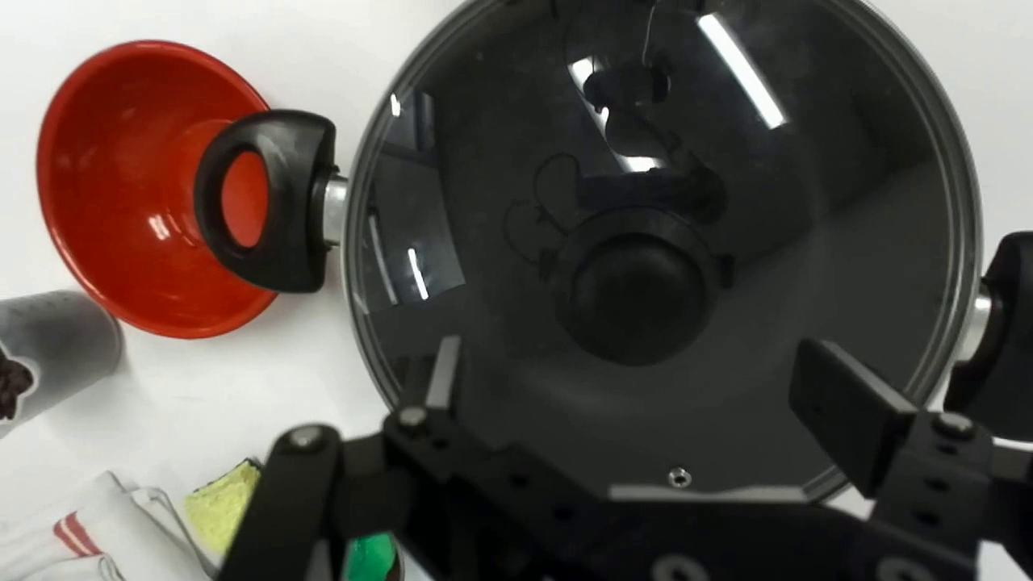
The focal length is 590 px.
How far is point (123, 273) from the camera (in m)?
0.365
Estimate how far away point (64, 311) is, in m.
0.388
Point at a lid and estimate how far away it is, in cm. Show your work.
Pixel: (665, 182)
Opposite edges: (347, 234), (976, 253)
Size in pixels = sqrt((976 - 347)**2 + (253 - 234)**2) = 629 px
Physical size ~ 24.6 cm
Depth = focal length * physical size / size in pixels = 590 * 24.6 / 629 = 23.1 cm
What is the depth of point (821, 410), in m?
0.147
